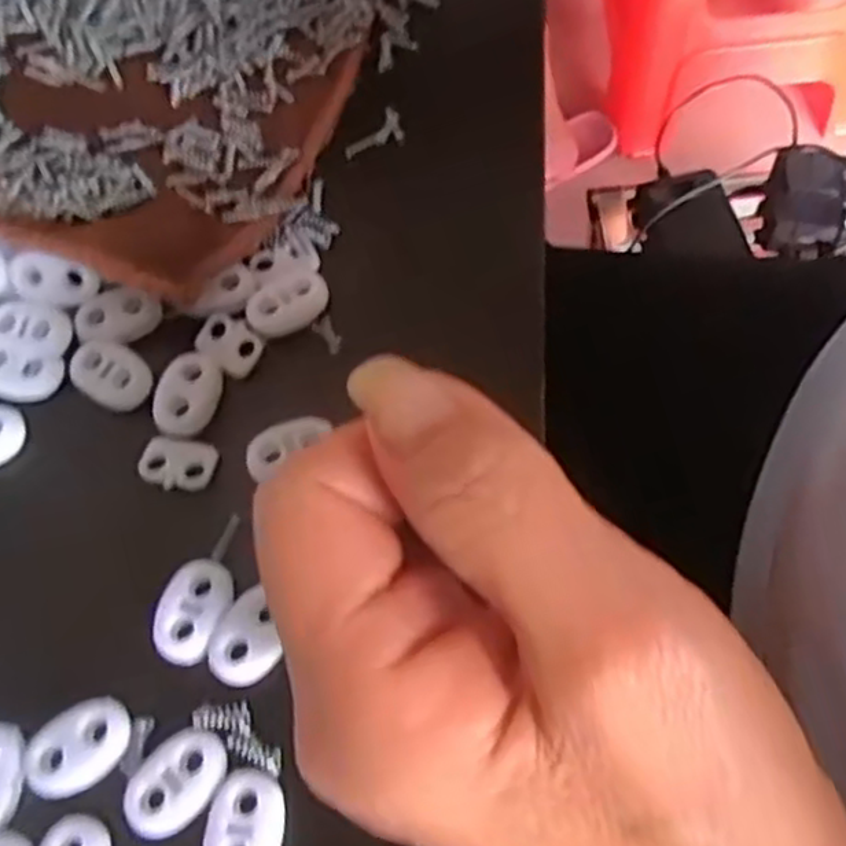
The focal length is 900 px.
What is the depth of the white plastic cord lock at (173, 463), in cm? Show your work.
Edge pixels: (138, 459), (215, 471)
Physical size ≈ 1.9 cm
Size in the image = sqrt((215 - 138)^2 + (471 - 459)^2) = 78 px
Depth = focal length * physical size / size in the image = 900 * 1.9 / 78 = 21.9 cm
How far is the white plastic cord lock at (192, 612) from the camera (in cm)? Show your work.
Edge pixels: (217, 561), (164, 659)
Physical size ≈ 2.5 cm
Size in the image = sqrt((217 - 164)^2 + (659 - 561)^2) = 111 px
Depth = focal length * physical size / size in the image = 900 * 2.5 / 111 = 20.3 cm
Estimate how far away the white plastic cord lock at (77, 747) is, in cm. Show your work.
Edge pixels: (26, 783), (129, 715)
Physical size ≈ 2.7 cm
Size in the image = sqrt((129 - 26)^2 + (783 - 715)^2) = 123 px
Depth = focal length * physical size / size in the image = 900 * 2.7 / 123 = 19.8 cm
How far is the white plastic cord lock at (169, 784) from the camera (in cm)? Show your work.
Edge pixels: (130, 827), (219, 738)
Physical size ≈ 2.7 cm
Size in the image = sqrt((219 - 130)^2 + (827 - 738)^2) = 126 px
Depth = focal length * physical size / size in the image = 900 * 2.7 / 126 = 19.3 cm
